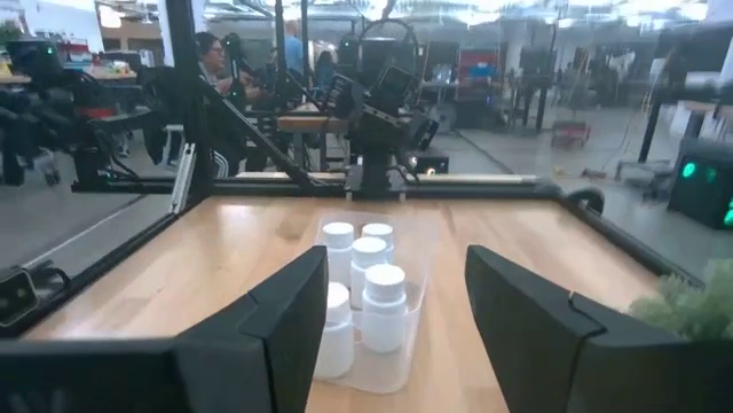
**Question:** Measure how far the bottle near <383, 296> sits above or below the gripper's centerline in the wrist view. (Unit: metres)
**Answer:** down 0.130

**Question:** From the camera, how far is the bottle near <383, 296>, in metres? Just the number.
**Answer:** 0.320

